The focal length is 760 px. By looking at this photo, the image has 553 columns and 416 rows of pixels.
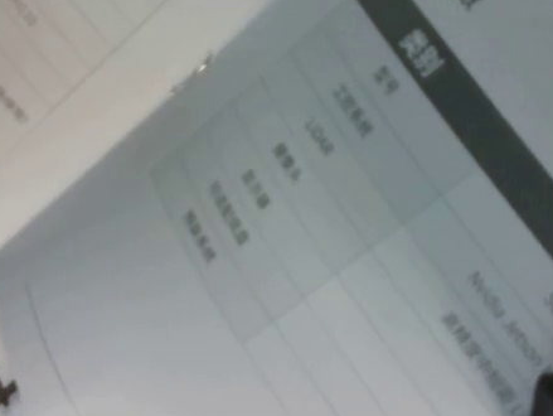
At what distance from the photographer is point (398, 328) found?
126 mm

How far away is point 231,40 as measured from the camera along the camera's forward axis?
0.144m

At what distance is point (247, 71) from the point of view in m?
0.142

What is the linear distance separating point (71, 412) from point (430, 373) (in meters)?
0.067

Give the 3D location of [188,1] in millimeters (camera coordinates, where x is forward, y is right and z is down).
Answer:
(147, -17, -39)

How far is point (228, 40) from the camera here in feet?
0.470

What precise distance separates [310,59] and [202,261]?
4.1 cm

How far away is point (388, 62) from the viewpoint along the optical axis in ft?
0.430

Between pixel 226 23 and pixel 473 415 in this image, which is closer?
pixel 473 415

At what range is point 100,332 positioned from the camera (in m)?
0.144

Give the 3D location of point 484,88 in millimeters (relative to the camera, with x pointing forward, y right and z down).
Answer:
(125, 34, -19)

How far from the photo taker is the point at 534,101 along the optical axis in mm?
121

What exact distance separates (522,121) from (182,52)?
65 millimetres

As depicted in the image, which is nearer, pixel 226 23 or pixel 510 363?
pixel 510 363

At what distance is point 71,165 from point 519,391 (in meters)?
0.097

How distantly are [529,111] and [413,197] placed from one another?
22mm

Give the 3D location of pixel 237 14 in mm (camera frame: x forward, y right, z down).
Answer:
(145, -7, -36)

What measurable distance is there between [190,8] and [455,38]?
5.1 centimetres

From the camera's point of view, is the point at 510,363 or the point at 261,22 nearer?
the point at 510,363

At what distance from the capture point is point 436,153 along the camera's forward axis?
0.414ft

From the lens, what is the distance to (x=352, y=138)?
0.433 feet
